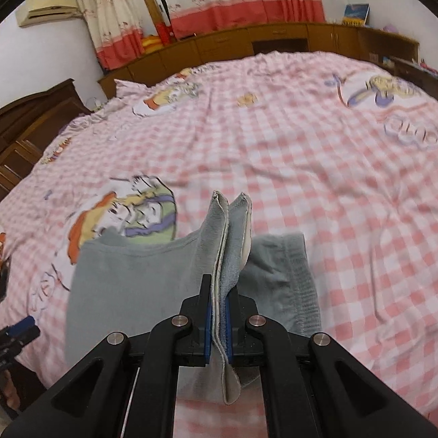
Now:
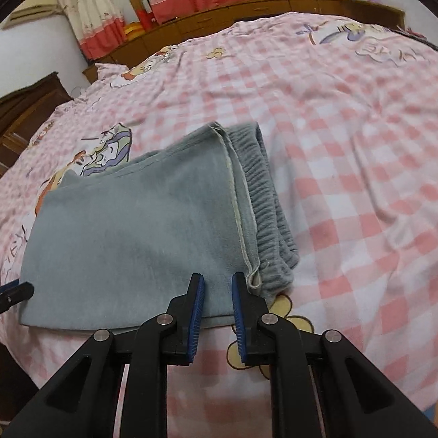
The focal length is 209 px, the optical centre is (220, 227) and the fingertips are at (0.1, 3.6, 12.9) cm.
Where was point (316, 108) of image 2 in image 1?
[347, 208]
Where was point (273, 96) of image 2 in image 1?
[312, 188]
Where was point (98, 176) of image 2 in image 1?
[147, 246]
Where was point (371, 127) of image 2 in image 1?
[387, 232]
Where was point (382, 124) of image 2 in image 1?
[396, 228]
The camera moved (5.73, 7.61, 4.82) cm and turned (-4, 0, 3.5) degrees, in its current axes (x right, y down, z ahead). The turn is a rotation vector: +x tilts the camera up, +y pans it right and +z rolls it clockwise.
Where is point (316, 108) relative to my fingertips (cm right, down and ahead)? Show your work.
In image 1: (347, 208)
Lens distortion: too large to triangulate
Depth by eye ≈ 17.2 cm
Right of the camera ≈ 9.8 cm
Down from the camera ≈ -12.2 cm
Offset = (right, down, depth) − fingertips = (9.8, -12.2, 17.2) − (0.1, 3.6, 12.9) = (9.7, -15.8, 4.3) cm
Between the fingers? no
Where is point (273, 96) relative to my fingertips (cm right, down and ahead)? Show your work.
In image 1: (312, 188)
Lens distortion: too large to triangulate
Depth by eye ≈ 21.1 cm
Right of the camera ≈ 6.4 cm
Down from the camera ≈ -15.9 cm
Offset = (right, down, depth) − fingertips = (6.4, -15.9, 21.1) − (0.1, 3.6, 12.9) = (6.3, -19.5, 8.2) cm
Between the fingers? no
